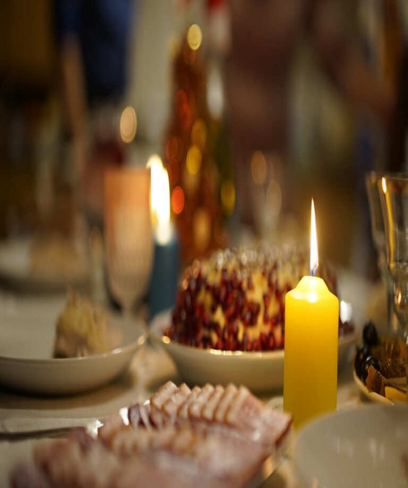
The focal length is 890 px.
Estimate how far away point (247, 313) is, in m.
0.805
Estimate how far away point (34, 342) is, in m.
0.903
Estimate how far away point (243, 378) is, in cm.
79.7
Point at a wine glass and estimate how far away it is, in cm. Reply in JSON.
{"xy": [380, 240], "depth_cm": 82.4}
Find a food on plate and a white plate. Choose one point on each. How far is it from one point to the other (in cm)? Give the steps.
Food on plate: at (241, 298), depth ≈ 80.7 cm
White plate: at (229, 362), depth ≈ 78.4 cm
Gap across the image ≈ 5.6 cm
Depth gap = 80.7 - 78.4 = 2.3 cm
Distance = sqrt(gap across the image^2 + depth gap^2) = sqrt(5.6^2 + 2.3^2) = 6.1 cm
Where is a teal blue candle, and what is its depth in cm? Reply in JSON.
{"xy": [164, 273], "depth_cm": 107.6}
